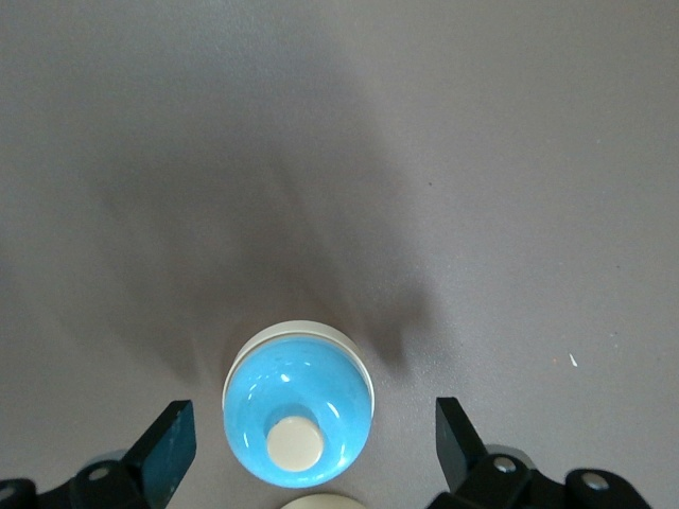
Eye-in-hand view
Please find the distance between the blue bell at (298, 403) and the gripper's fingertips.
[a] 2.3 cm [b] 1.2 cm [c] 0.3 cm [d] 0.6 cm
a
